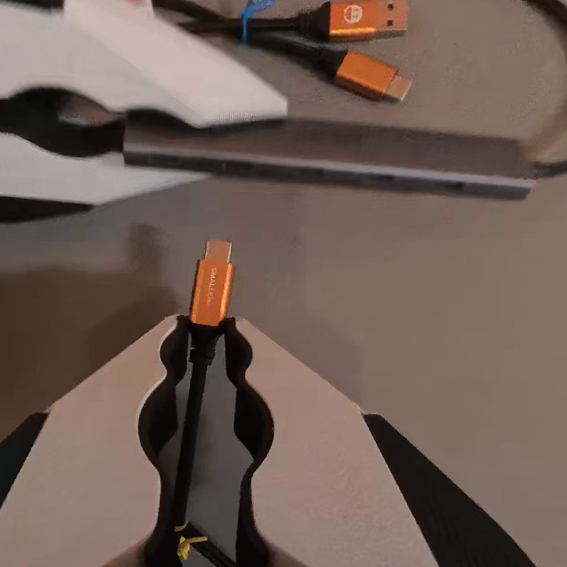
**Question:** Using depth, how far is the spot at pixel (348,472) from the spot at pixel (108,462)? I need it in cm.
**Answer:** 4.1

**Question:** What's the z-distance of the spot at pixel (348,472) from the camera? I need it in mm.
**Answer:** 81

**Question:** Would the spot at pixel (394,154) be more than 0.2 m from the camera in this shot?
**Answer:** no

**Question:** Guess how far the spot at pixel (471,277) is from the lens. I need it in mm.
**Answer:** 183

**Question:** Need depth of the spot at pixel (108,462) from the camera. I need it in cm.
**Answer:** 7.7

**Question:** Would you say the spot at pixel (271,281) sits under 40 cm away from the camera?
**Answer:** yes

